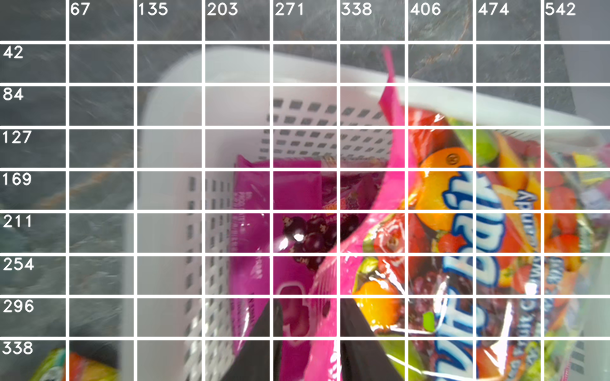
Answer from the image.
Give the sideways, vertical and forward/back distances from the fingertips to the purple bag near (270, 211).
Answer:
Left: 0.021 m; up: 0.021 m; forward: 0.043 m.
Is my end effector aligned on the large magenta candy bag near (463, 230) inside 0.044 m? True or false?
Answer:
False.
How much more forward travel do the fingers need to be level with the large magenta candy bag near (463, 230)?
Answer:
Roughly 0.040 m.
